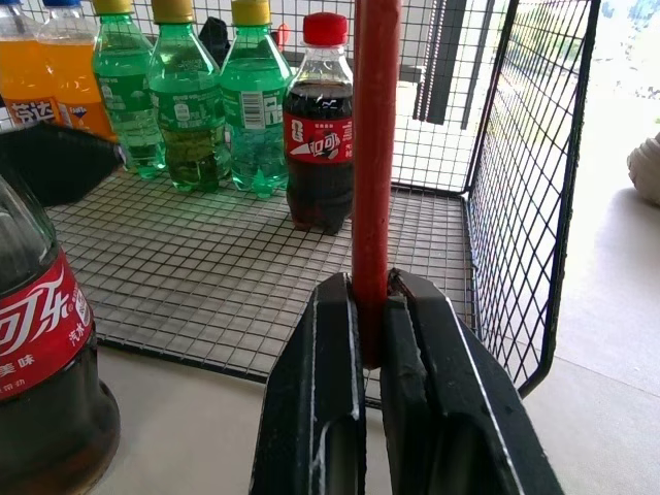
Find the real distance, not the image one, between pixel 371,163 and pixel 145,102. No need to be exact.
35 cm or so.
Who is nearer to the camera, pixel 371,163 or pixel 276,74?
It looks like pixel 371,163 is nearer.
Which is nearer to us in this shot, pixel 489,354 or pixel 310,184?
The closer one is pixel 489,354.
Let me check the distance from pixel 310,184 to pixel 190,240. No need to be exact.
About 10 cm apart.
